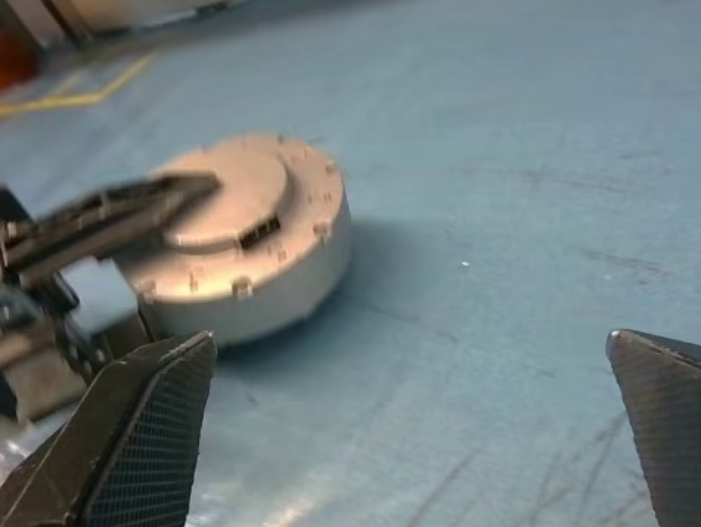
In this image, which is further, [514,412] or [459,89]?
[459,89]

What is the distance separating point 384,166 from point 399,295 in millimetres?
102

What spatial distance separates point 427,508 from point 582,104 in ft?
0.709

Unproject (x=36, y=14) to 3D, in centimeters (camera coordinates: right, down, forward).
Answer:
(-49.4, -39.3, 91.9)

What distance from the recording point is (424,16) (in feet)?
1.544

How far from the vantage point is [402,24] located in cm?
47.8

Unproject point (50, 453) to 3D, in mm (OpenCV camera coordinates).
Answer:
(-34, 22, 65)

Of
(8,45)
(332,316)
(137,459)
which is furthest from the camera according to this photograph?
(8,45)

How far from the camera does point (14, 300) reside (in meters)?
0.187

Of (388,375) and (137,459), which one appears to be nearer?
(137,459)

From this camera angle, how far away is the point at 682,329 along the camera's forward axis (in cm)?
17.5

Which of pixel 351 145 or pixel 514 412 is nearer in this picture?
pixel 514 412

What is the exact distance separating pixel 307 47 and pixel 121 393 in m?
0.496

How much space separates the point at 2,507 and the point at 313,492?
13.1cm

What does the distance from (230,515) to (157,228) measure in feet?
0.328

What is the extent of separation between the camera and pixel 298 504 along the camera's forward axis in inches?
7.01

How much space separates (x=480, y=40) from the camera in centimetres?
39.4

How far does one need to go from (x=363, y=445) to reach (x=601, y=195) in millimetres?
137

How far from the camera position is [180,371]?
3.34 inches

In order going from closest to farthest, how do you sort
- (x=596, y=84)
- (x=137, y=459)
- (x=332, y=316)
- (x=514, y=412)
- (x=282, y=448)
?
(x=137, y=459) → (x=514, y=412) → (x=282, y=448) → (x=332, y=316) → (x=596, y=84)

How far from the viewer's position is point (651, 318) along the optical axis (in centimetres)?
18.1

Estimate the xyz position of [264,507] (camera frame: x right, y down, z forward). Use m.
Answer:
(-0.027, 0.077, 0.181)

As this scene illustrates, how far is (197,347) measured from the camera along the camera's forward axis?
93mm
